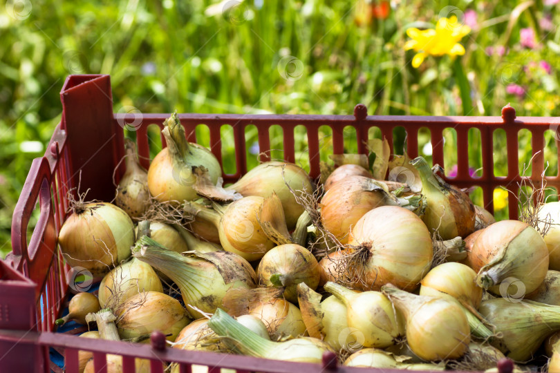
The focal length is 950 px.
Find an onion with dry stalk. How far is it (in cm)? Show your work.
Location: (198, 273)
Endpoints: (133, 252), (253, 287)
Apparent span = √((253 − 133)² + (287 − 252)²) = 125 px
True span ≈ 10.5 cm
Distance from the camera = focal length × true span / apparent span = 950 × 10.5 / 125 = 79.8 cm
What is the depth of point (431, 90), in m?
1.359
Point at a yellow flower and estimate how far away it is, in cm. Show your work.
Location: (437, 40)
Endpoints: (405, 50), (470, 28)
Apparent span = √((470 − 405)² + (50 − 28)²) = 69 px
True span ≈ 7.9 cm
Distance from the camera = focal length × true span / apparent span = 950 × 7.9 / 69 = 108.8 cm
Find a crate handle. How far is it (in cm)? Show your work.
Location: (27, 208)
Endpoints: (19, 269), (43, 157)
Apparent span = √((43 − 19)² + (269 − 157)²) = 115 px
True span ≈ 9.5 cm
Distance from the camera = focal length × true span / apparent span = 950 × 9.5 / 115 = 78.5 cm
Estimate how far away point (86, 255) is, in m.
0.848
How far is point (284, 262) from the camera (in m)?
0.786
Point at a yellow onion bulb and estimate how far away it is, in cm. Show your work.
Location: (392, 248)
Endpoints: (377, 208), (408, 289)
Apparent span = √((408 − 377)² + (289 − 208)²) = 87 px
True span ≈ 7.0 cm
Distance from the camera = focal length × true span / apparent span = 950 × 7.0 / 87 = 76.4 cm
